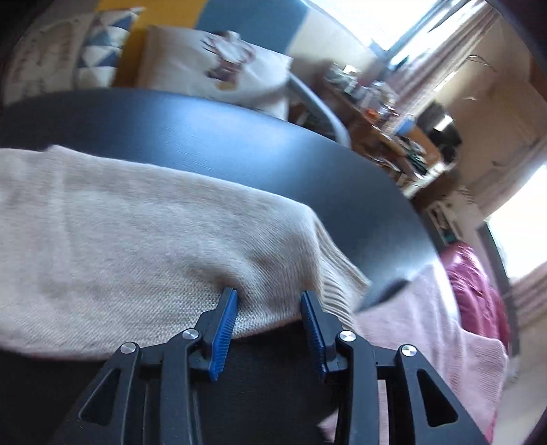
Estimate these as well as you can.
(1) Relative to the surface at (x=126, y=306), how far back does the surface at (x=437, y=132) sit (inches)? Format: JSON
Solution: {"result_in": 57.5}
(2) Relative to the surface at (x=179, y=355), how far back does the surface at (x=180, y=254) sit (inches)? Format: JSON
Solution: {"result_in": 2.4}
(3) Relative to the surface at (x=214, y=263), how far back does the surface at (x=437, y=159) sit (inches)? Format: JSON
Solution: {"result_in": 49.5}
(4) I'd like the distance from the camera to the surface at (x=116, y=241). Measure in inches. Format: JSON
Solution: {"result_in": 4.3}
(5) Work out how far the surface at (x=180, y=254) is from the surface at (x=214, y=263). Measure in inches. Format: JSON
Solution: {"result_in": 0.9}
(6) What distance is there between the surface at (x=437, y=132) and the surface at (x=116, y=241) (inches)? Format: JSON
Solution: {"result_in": 97.9}
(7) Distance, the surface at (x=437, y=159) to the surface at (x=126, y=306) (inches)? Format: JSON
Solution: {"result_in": 81.9}
